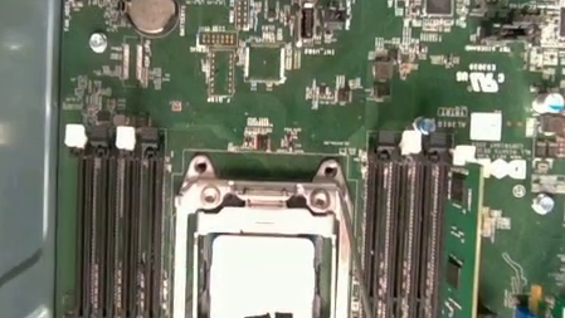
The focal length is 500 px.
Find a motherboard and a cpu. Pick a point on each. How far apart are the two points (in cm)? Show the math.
Motherboard: pixel (257, 77), depth: about 21.5 cm
Cpu: pixel (263, 282), depth: about 20.9 cm
Offset across the image: about 8.7 cm
Depth offset = 21.5 - 20.9 = 0.6 cm
Distance = sqrt(offset across the image^2 + depth offset^2) = sqrt(8.7^2 + 0.6^2) = 8.7 cm
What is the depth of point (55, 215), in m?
0.218
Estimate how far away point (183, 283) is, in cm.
21.6
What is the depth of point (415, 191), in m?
0.210
